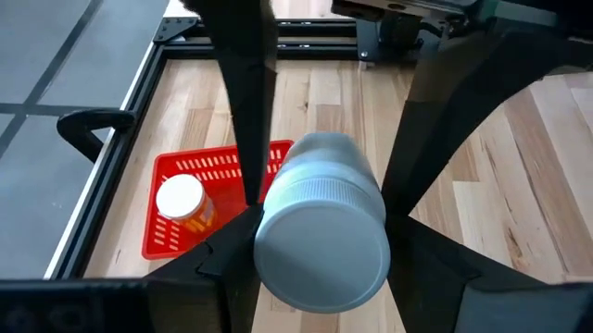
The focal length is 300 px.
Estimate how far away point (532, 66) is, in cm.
7.9
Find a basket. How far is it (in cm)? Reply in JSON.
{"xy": [225, 189], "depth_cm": 36.0}
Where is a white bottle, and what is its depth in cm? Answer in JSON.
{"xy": [322, 227], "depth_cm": 7.3}
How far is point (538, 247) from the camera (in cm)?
31.3
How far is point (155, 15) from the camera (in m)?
1.986
